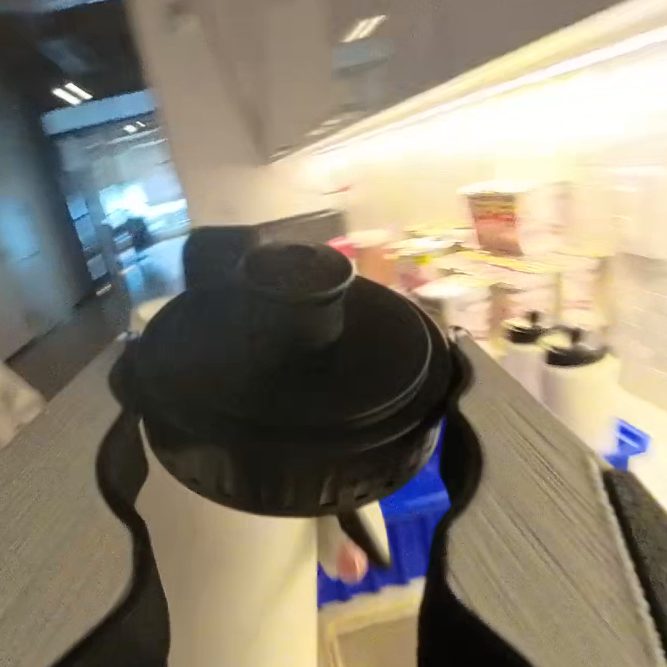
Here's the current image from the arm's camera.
**Let me know the depth of the spout at pixel (280,373). (in centimetres) Answer in a sentence.**
From where the picture was taken, the spout at pixel (280,373) is about 11.1 cm away.

**Let me know the depth of the spot at pixel (284,616). (in centimetres) Answer in a sentence.**
From where the picture was taken, the spot at pixel (284,616) is about 21.1 cm away.

**Let me know the depth of the spot at pixel (305,349). (in centimetres) Answer in a sentence.**
From where the picture was taken, the spot at pixel (305,349) is about 11.3 cm away.

**Let me know the depth of the white bottle at pixel (242,599). (in centimetres) Answer in a sentence.**
From where the picture was taken, the white bottle at pixel (242,599) is about 20.0 cm away.

